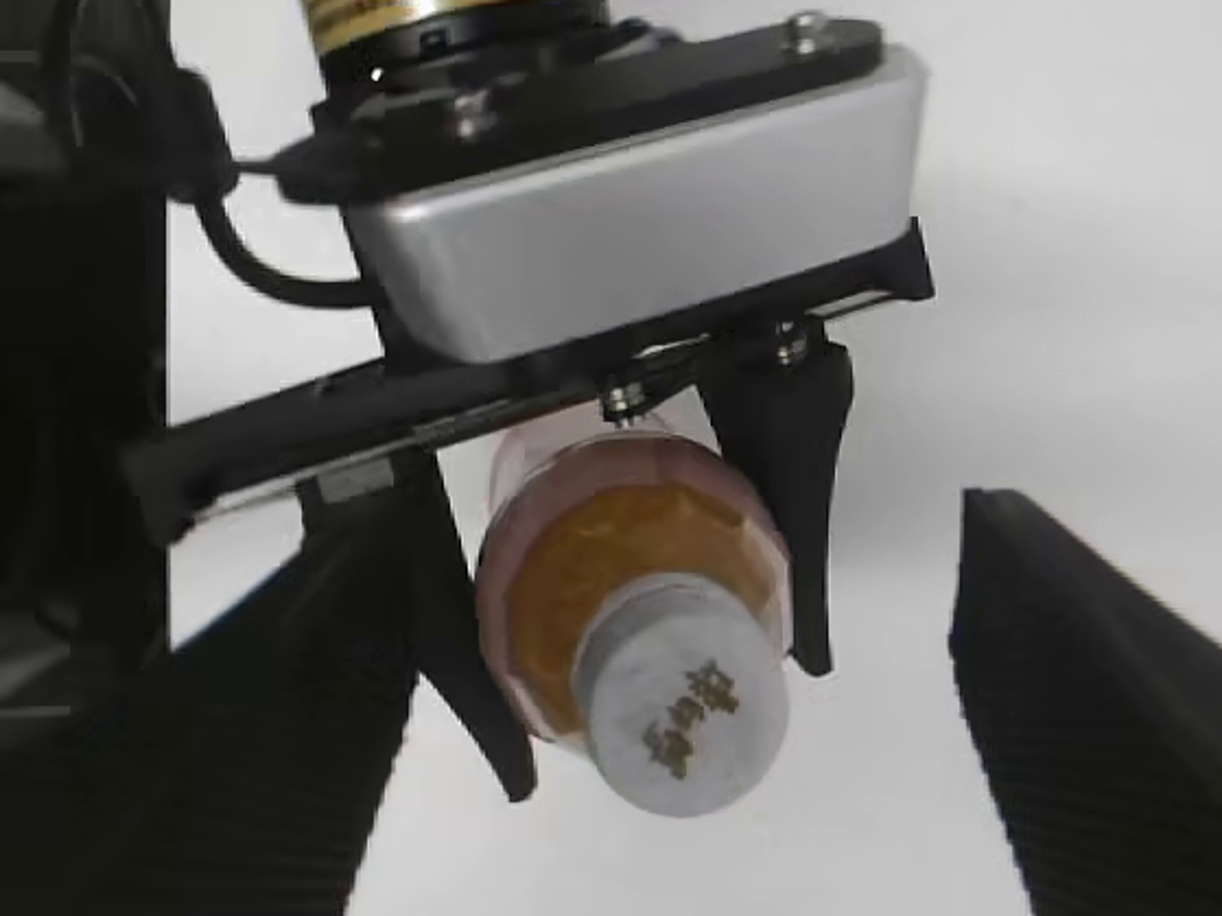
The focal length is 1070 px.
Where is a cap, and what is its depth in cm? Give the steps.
Pixel: (678, 674)
Opposite edges: (651, 577), (715, 811)
Apparent size = √((715 − 651)² + (811 − 577)²) = 243 px
Real size ≈ 3.5 cm
Depth = focal length × real size / apparent size = 1070 × 3.5 / 243 = 15.4 cm
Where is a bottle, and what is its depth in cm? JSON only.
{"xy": [635, 597], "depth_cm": 16.4}
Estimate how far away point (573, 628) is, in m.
0.182
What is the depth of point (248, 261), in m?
0.203
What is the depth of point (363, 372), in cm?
20.1
